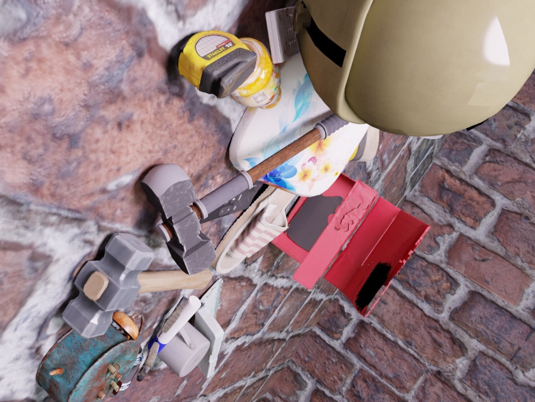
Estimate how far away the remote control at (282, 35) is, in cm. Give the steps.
Opposite edges: (277, 9), (284, 61)
True size across the line of sight ≈ 5.8 cm
Size in the image = √((284 − 277)² + (61 − 9)²) = 52 px
Focal length ≈ 510 px
Distance = focal length × true size ÷ size in the image = 510 × 5.8 ÷ 52 = 56.9 cm
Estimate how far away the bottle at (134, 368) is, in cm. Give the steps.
Opposite edges: (141, 342), (111, 396)
True size across the line of sight ≈ 9.2 cm
Size in the image = √((141 − 111)² + (396 − 342)²) = 62 px
Distance = focal length × true size ÷ size in the image = 510 × 9.2 ÷ 62 = 75.7 cm
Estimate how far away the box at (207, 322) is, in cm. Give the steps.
Opposite edges: (208, 289), (209, 377)
True size across the line of sight ≈ 17.3 cm
Size in the image = √((209 − 208)² + (377 − 289)²) = 88 px
Distance = focal length × true size ÷ size in the image = 510 × 17.3 ÷ 88 = 100.3 cm
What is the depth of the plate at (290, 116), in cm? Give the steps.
Opposite edges: (307, 74), (233, 166)
True size across the line of sight ≈ 16.2 cm
Size in the image = √((307 − 233)² + (166 − 74)²) = 118 px
Distance = focal length × true size ÷ size in the image = 510 × 16.2 ÷ 118 = 70.0 cm
